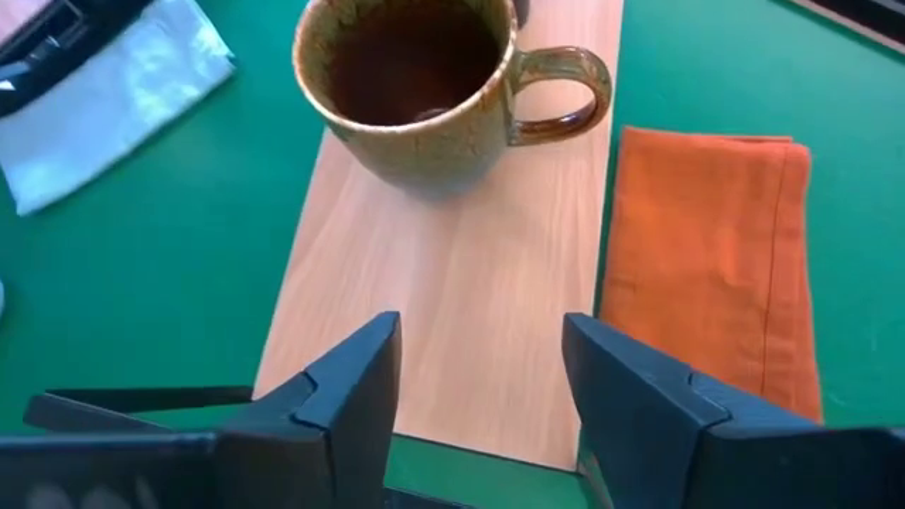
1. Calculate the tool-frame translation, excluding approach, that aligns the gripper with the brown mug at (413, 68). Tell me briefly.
Move 3.3 cm to the left and 6.4 cm up.
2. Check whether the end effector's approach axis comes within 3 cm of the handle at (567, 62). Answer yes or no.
no
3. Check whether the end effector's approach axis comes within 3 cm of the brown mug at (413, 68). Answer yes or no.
no
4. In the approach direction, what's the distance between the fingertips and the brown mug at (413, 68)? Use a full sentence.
Along the tool axis, the brown mug at (413, 68) sits beyond the tool tip by 18.3 cm.
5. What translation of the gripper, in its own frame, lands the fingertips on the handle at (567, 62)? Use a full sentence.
It's 4.0 cm to the right, 6.4 cm up and 12.4 cm forward.
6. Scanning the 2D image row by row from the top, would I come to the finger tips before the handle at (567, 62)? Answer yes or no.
No.
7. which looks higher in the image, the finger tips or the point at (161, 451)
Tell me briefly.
The finger tips are higher in the image.
